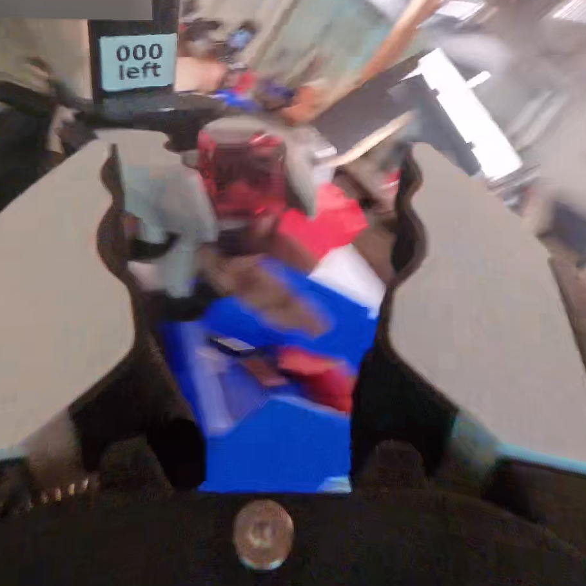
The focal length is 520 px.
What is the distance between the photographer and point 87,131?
20.4 centimetres

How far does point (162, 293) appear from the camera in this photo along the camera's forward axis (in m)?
0.267

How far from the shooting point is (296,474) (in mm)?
420

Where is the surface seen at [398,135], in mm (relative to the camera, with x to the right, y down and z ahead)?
(708, -1115, 3442)

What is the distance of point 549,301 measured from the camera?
0.086 metres

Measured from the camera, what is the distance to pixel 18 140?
0.935 metres

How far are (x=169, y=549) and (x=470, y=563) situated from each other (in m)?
0.028

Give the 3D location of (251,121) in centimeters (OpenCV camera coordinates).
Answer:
(-2.0, -7.9, 22.1)

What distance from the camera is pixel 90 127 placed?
21.2cm

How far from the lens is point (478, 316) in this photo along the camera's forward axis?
0.083m

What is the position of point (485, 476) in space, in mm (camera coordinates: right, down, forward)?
(23, 20, 71)

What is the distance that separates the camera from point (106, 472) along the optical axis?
0.063m

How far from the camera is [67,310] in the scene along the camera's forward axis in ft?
0.259
